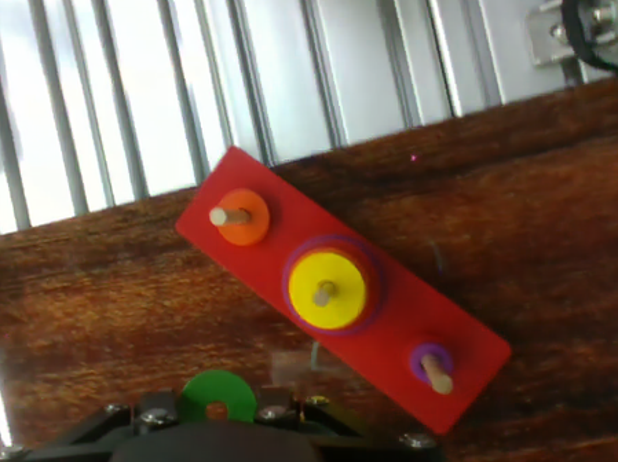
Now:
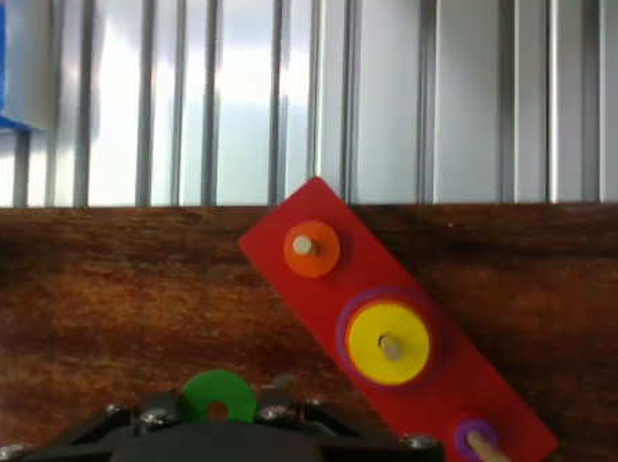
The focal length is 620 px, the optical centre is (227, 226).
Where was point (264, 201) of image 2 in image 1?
[194, 182]
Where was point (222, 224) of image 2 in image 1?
[159, 213]
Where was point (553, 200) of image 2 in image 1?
[459, 113]
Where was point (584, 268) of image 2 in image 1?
[502, 173]
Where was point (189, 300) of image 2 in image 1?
[146, 293]
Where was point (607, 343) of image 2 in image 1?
[539, 238]
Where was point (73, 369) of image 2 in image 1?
[56, 384]
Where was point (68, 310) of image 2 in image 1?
[37, 328]
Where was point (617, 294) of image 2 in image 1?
[539, 191]
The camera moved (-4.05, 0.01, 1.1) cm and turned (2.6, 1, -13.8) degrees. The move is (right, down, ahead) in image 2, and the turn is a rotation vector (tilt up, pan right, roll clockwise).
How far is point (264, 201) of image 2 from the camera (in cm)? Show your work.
In image 1: (194, 182)
Lens distortion: small
Without the rotation = (194, 182) rotated by (-2.6, -1, 13.8) degrees = (191, 202)
Disparity in x = 191 − 264 = -73 px
Pixels from centre = 191 − 227 = -36 px
Depth = (focal length × move right − pixels from centre × move ahead) ÷ disparity = (620 × (-4.05) − (-36) × 1.1) ÷ (-73) = (-2511 − (-39.6)) ÷ (-73) = -2471.4 ÷ (-73) = 33.9 cm
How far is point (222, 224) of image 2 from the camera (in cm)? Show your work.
In image 1: (159, 213)
Lens distortion: small
Without the rotation = (159, 213) rotated by (-2.6, -1, 13.8) degrees = (150, 224)
Disparity in x = 150 − 222 = -72 px
Pixels from centre = 150 − 227 = -77 px
Depth = (focal length × move right − pixels from centre × move ahead) ÷ disparity = (620 × (-4.05) − (-77) × 1.1) ÷ (-72) = (-2511 − (-84.7)) ÷ (-72) = -2426.3 ÷ (-72) = 33.7 cm
